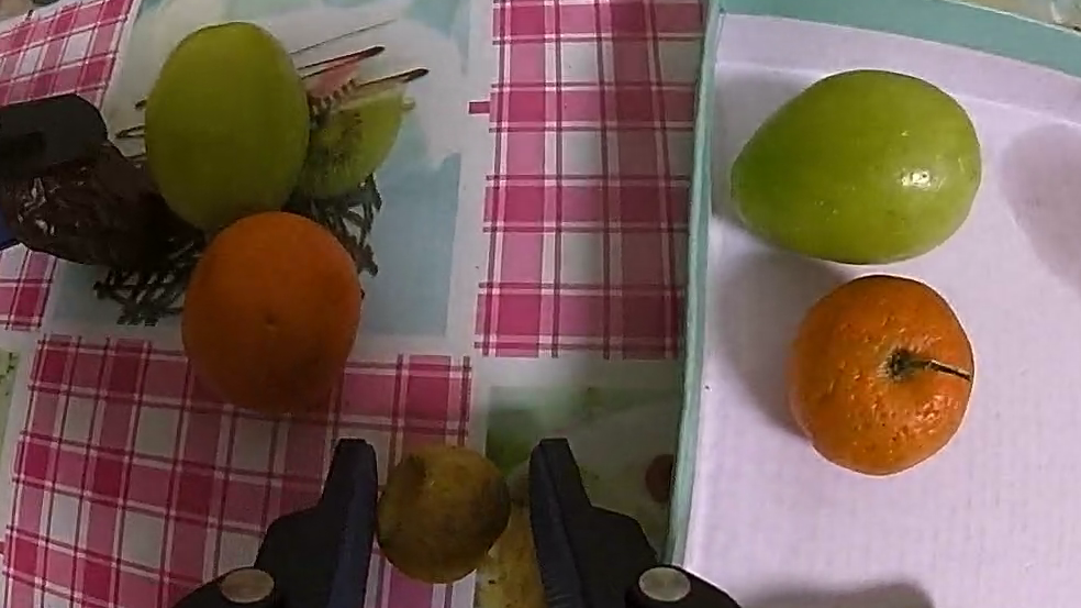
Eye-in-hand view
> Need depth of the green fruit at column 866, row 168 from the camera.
From where the picture was taken, the green fruit at column 866, row 168 is about 0.10 m away.
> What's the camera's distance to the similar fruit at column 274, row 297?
From the lens, the similar fruit at column 274, row 297 is about 0.12 m away.
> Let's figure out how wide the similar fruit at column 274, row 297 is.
A grasp on the similar fruit at column 274, row 297 requires a jaw opening of about 0.03 m.
